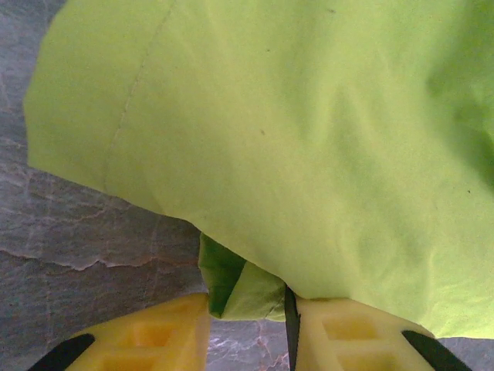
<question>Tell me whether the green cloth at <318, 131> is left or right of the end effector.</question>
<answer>right</answer>
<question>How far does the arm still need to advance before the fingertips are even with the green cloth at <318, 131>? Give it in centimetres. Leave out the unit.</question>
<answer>3.4</answer>
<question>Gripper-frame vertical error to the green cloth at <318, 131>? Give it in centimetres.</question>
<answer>4.3 up</answer>
